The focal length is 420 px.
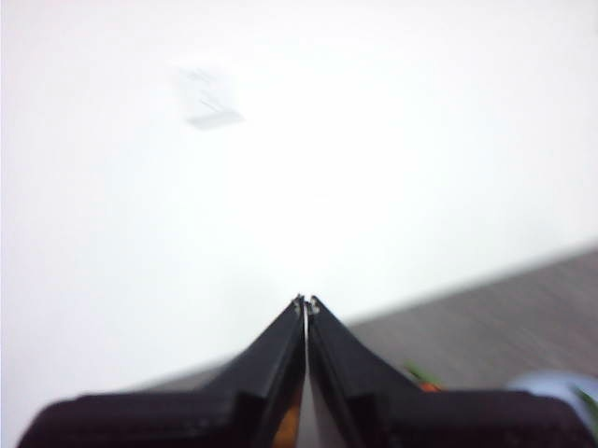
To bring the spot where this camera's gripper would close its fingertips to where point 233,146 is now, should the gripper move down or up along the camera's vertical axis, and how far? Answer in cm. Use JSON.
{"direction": "up", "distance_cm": 16.6}

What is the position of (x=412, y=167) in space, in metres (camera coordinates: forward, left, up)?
(0.859, -0.215, 0.116)

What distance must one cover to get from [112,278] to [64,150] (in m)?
0.229

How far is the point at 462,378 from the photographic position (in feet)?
2.385

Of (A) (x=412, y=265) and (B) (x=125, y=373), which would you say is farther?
(A) (x=412, y=265)

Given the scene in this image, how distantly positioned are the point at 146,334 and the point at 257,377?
0.795 meters

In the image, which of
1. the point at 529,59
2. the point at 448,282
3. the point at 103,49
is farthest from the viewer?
the point at 448,282

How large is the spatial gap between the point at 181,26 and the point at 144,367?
62.2cm

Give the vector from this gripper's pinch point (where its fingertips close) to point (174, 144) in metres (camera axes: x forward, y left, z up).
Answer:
(0.591, 0.224, 0.164)

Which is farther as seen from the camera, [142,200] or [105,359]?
[105,359]

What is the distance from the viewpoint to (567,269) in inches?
38.36

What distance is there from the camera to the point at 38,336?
29.28 inches

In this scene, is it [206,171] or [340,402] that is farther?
[206,171]

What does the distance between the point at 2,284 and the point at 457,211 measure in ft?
2.850

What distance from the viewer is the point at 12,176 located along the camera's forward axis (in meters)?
0.668

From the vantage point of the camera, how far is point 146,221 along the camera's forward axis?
73.9 centimetres

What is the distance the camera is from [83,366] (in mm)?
785

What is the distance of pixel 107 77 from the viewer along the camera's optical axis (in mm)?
683

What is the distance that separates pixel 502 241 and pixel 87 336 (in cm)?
89.9

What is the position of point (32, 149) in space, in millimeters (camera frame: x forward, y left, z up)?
(670, 430, 118)

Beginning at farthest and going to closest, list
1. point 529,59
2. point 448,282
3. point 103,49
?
point 448,282, point 529,59, point 103,49

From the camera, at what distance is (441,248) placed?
37.33 inches

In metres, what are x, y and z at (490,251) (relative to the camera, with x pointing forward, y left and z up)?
(0.997, -0.431, -0.063)

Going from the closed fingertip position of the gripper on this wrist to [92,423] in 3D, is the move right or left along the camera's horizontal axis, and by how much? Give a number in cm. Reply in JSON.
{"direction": "left", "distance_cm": 2.6}

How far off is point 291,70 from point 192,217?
31.5cm

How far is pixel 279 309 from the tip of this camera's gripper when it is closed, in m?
0.756

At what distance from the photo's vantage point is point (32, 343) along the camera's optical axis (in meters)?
0.744
